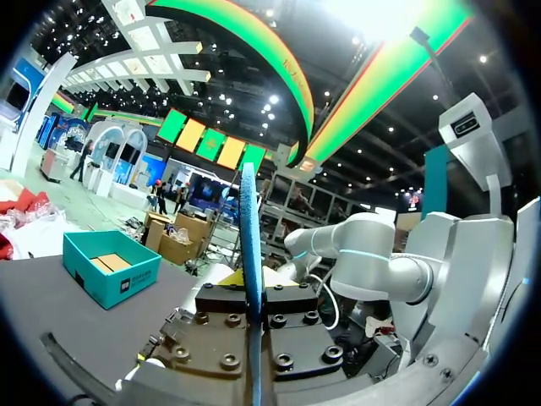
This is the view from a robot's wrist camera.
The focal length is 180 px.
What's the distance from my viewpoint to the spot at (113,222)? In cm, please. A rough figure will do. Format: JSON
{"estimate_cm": 275}
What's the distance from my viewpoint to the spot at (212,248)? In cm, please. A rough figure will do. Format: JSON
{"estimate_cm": 404}
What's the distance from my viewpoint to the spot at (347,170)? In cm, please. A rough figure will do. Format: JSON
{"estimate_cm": 700}
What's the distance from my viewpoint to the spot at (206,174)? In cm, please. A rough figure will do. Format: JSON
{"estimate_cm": 658}
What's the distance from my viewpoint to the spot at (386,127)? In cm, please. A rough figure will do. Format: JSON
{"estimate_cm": 436}
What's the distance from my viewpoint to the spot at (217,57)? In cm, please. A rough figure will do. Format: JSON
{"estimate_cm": 412}
